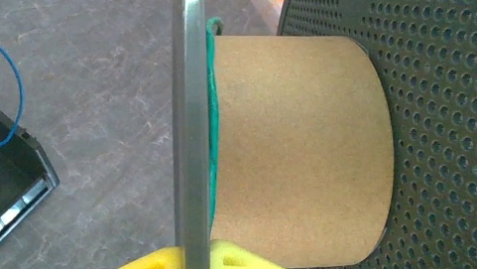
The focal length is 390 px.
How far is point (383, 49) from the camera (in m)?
0.115
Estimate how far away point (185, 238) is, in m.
0.055
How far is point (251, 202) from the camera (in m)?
0.108
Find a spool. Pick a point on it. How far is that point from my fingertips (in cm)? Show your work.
Where the fingertips would meet: pixel (202, 263), depth ≈ 9.4 cm
Spool: pixel (306, 157), depth ≈ 10.9 cm
Ahead = object depth − fingertip depth = 10.9 − 9.4 = 1.5 cm
Right of the fingertips ≈ 2.9 cm
Down from the fingertips ≈ -2.4 cm
Straight-line distance = √(ahead² + right² + down²) = √(1.5² + 2.9² + (-2.4)²) = 4.1 cm
